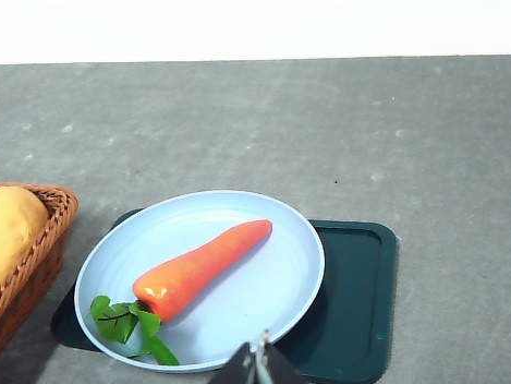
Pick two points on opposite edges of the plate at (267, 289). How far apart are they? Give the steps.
True size ~ 19.8 cm
Opposite edges: (85, 333), (312, 226)
Apparent size = sqrt((312 - 85)**2 + (333 - 226)**2) = 251 px
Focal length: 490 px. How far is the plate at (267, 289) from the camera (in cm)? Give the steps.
Distance = focal length * true size / apparent size = 490 * 19.8 / 251 = 38.7 cm
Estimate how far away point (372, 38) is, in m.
0.69
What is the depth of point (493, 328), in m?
0.36
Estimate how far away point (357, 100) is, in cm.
62.6
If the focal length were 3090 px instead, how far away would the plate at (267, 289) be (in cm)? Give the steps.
Distance = focal length * true size / apparent size = 3090 * 19.8 / 251 = 243.8 cm
